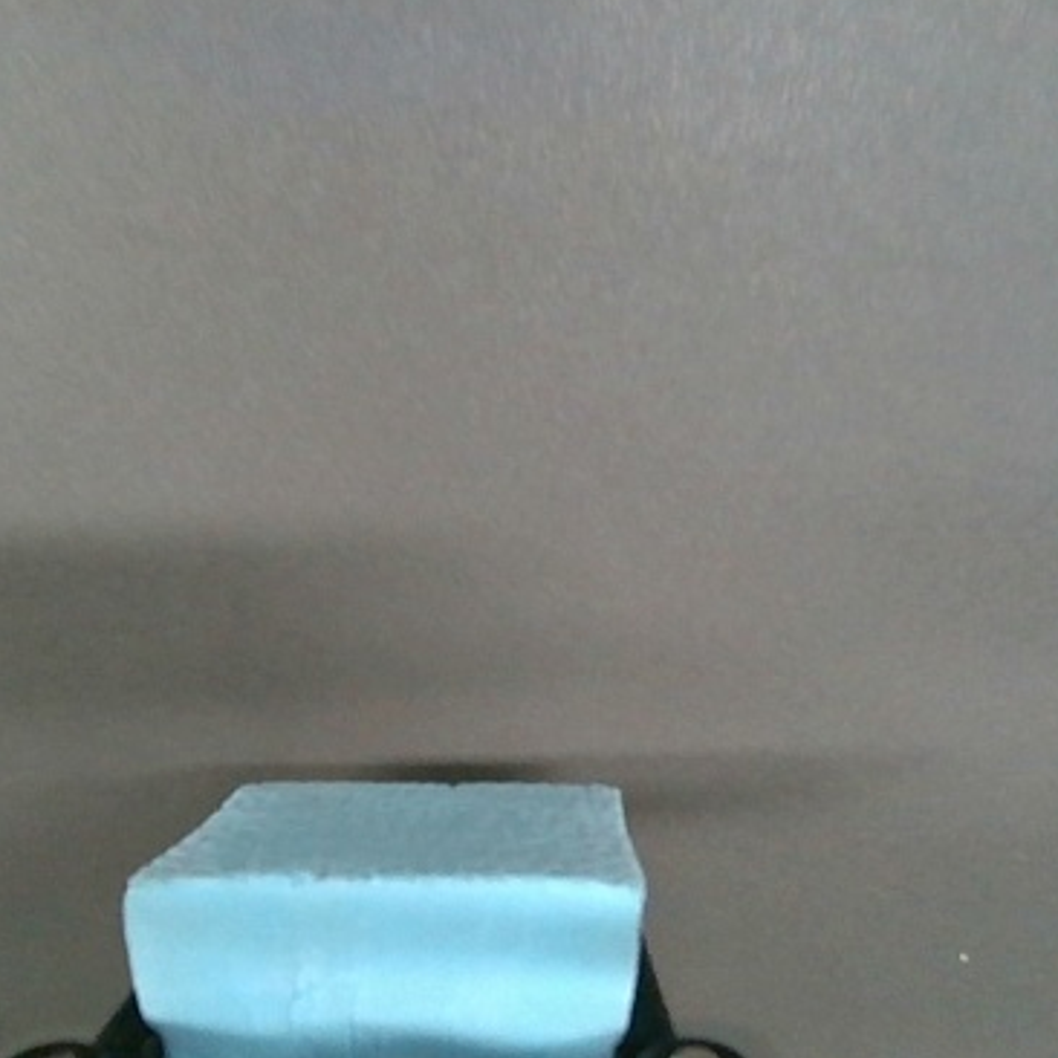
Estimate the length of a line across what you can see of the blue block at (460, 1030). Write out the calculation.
True size ≈ 5.0 cm
Endpoints: (160, 1030), (622, 1030)
Size in the image = 622 - 160 = 462 px
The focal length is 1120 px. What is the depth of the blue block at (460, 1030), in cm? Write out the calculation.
Distance = focal length * true size / size in the image = 1120 * 5.0 / 462 = 12.1 cm
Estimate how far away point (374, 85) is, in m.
0.178
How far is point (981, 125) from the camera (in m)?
0.182
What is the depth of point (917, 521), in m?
0.197
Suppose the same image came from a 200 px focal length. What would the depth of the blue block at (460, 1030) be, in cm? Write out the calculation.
Distance = focal length * true size / size in the image = 200 * 5.0 / 462 = 2.2 cm
